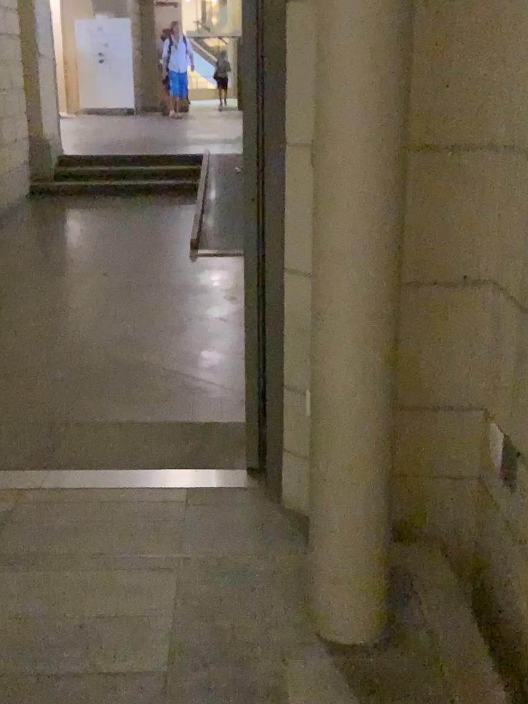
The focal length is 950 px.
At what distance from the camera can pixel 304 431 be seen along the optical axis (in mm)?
3061

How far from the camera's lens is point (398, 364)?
9.88ft

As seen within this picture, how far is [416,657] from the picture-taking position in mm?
2412

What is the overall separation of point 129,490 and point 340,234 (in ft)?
5.10

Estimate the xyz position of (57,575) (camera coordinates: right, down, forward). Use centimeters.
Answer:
(-62, 67, 284)

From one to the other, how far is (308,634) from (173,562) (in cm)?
55

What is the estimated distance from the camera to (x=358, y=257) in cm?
222

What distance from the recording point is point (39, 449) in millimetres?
3744

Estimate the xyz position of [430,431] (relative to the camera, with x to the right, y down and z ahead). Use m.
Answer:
(0.52, 0.25, 3.03)

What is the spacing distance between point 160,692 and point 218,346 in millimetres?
2757

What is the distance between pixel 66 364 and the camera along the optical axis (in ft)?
15.4

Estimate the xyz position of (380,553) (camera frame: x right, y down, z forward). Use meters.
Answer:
(0.33, 0.57, 2.70)

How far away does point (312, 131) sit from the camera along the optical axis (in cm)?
272

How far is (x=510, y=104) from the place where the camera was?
2544mm

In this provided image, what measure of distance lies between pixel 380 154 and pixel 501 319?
2.50 ft

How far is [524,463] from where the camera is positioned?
2.53m
